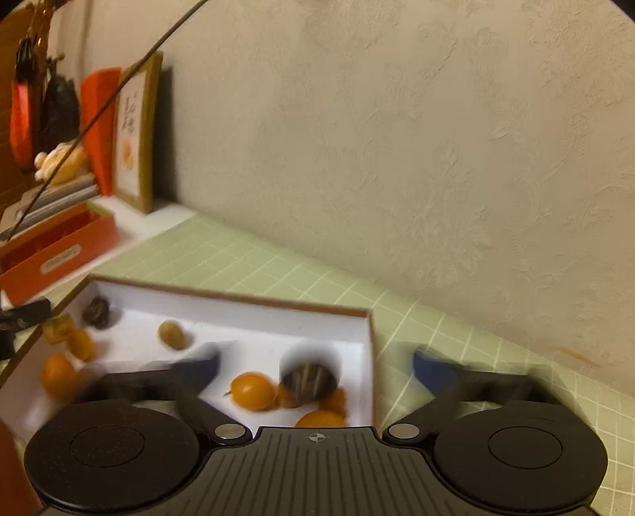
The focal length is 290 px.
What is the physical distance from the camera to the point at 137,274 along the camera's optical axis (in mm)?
360

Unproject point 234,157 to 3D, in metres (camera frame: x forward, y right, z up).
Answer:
(0.444, -0.129, 0.187)

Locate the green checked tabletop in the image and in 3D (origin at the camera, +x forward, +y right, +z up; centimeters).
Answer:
(278, 270), at (37.9, -4.7, 0.5)

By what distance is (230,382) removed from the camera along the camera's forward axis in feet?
0.707

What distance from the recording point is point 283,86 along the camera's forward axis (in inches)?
13.26

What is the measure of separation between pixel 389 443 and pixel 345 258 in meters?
0.349

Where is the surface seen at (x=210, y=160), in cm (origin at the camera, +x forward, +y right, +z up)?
(48.2, -18.6, 20.1)

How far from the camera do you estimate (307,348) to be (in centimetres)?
27.5

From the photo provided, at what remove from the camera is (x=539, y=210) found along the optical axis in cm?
22.8

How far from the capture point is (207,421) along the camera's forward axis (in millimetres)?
62

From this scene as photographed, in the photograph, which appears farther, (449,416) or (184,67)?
(184,67)

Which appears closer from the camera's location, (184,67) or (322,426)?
(322,426)

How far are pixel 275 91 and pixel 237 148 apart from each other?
0.389ft

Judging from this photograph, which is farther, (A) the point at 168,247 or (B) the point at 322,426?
(A) the point at 168,247

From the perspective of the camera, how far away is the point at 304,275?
372mm

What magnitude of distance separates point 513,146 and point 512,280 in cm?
14.1

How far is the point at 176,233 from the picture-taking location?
0.458m

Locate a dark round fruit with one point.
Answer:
(310,383)

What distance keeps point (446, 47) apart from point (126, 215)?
0.641 m
